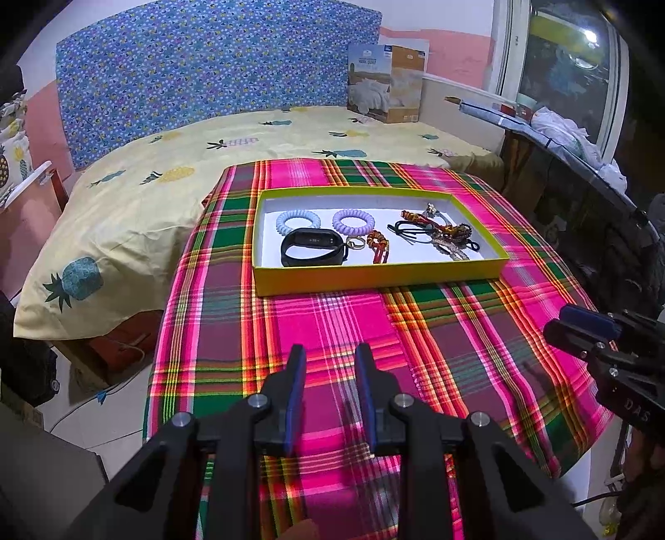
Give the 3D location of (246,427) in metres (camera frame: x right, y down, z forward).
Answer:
(-0.024, 0.042, 0.064)

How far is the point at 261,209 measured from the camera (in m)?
0.29

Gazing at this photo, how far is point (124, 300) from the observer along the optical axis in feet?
1.43

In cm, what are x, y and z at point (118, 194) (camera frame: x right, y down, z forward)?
(-59.5, -25.7, 50.6)

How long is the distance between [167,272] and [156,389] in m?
0.39

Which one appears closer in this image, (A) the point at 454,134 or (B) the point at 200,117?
(B) the point at 200,117

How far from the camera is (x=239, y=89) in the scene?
1.02m

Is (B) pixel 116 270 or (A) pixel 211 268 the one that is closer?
(A) pixel 211 268

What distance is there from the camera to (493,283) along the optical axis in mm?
261

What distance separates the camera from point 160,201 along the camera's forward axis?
47.3 centimetres

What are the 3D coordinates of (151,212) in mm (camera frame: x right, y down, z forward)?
(-385, -158, 439)

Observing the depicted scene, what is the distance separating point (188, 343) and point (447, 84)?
172.4 cm

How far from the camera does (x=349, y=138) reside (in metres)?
0.88

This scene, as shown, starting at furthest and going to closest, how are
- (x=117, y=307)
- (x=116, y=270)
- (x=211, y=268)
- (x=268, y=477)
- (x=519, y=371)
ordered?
(x=117, y=307) > (x=116, y=270) > (x=211, y=268) > (x=519, y=371) > (x=268, y=477)

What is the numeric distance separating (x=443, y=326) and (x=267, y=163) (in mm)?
420

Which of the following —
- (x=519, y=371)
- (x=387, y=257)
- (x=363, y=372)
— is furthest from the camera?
(x=387, y=257)

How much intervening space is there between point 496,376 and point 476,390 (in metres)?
0.03

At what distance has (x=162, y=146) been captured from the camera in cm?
80.1

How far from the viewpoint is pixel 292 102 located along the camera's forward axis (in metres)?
1.25

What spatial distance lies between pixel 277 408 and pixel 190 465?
0.03 meters

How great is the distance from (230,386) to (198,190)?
0.51 metres

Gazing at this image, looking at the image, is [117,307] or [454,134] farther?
[454,134]

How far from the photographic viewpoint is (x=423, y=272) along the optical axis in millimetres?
230
